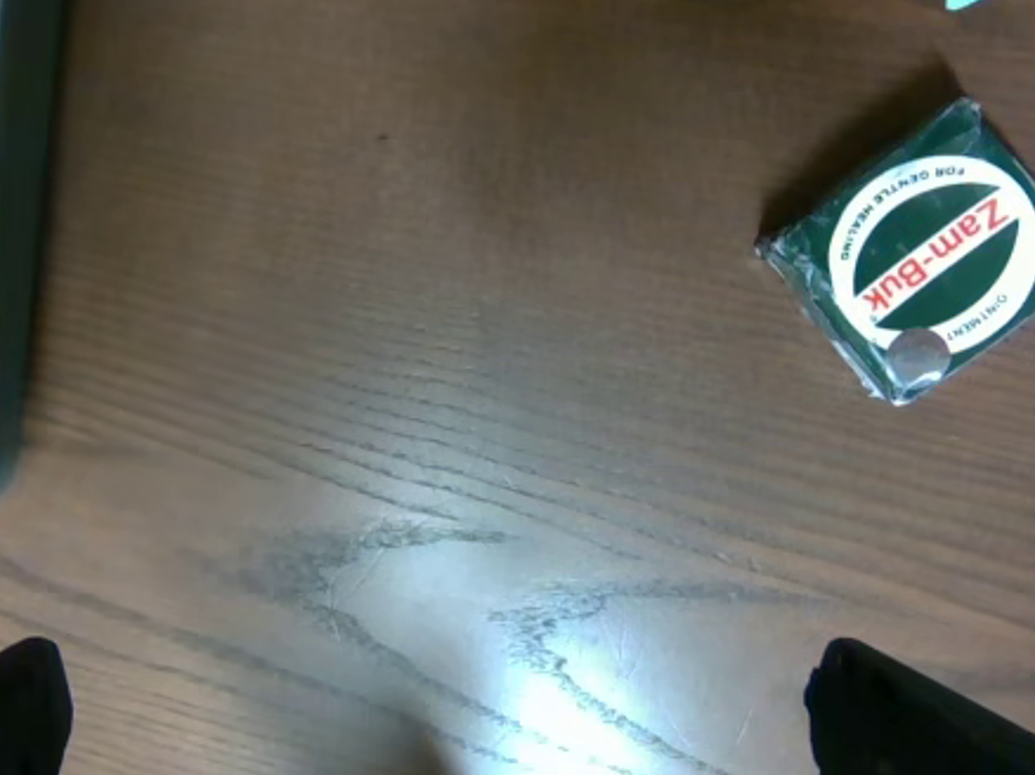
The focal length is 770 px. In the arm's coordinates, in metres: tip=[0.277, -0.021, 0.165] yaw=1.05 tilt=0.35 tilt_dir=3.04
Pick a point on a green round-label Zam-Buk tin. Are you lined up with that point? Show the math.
Green round-label Zam-Buk tin: at (936, 251)
Spot straight below the gripper: (502, 442)
Error right in the picture ~ 0.122 m
Error up in the picture ~ 0.064 m
Picture right, in the arm's axes = (cos(yaw), sin(yaw)) = (cos(1.05), sin(1.05)) = (0.498, 0.867)
Picture up, in the arm's axes = (-sin(yaw), cos(yaw)) = (-0.867, 0.498)
Move = error right * picture right + error up * picture up = 0.122 * (0.498, 0.867) + 0.064 * (-0.867, 0.498) = (0.005, 0.138) m
New position = tip + move = (0.277, -0.021) + (0.005, 0.138) = (0.282, 0.117) m
Distance to move = sqrt(0.005**2 + 0.138**2) = 0.138 m
Lined up (within 0.02 m)? 0.138 >= 0.02, so no
